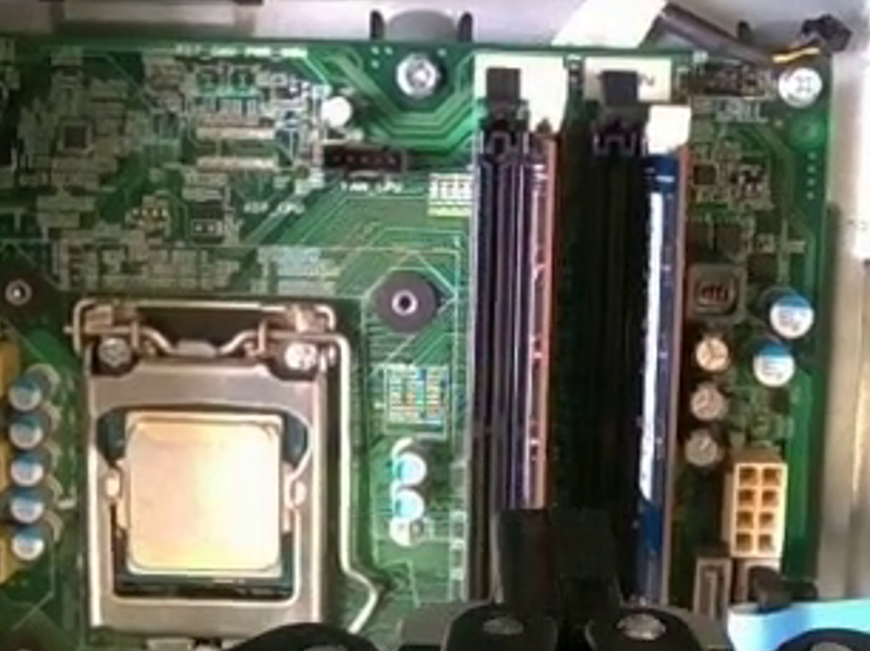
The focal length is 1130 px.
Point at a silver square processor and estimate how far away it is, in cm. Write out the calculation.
Position in the image: (197, 504)
Endpoints: (200, 413), (200, 575)
Size in the image = 575 − 413 = 162 px
Actual size ≈ 3.2 cm
Distance from the camera = focal length × actual size ÷ size in the image = 1130 × 3.2 ÷ 162 = 22.3 cm
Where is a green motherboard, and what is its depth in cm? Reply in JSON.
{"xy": [92, 348], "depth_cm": 21.6}
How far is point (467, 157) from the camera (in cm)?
21.5
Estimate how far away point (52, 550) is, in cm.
22.1
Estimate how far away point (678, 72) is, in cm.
21.4
